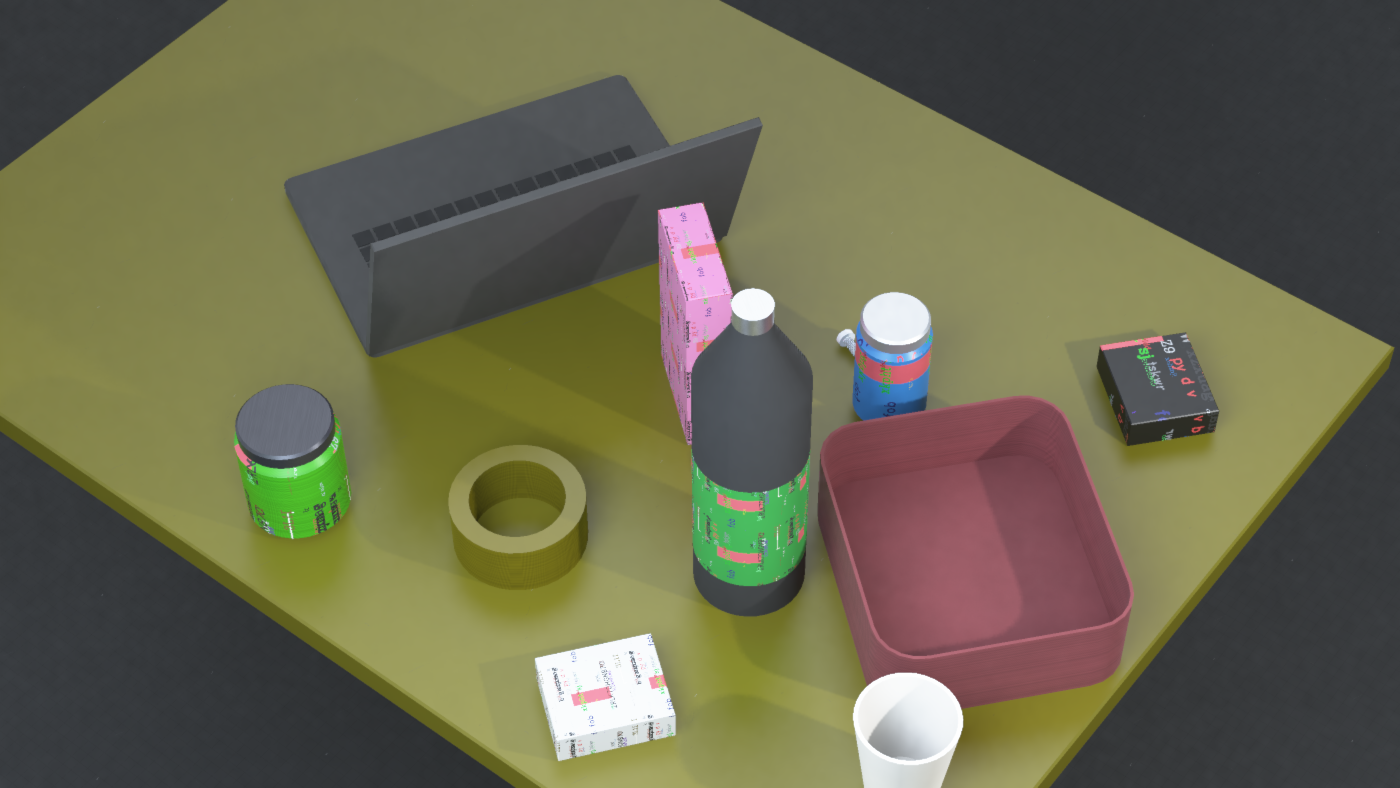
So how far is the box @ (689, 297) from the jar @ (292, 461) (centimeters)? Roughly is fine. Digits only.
33
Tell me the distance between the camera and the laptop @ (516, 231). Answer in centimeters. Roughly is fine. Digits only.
212
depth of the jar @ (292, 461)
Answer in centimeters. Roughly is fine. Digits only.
204
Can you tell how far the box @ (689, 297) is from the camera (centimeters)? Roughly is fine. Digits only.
204
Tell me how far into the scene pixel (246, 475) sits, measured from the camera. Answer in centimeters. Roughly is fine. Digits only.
207
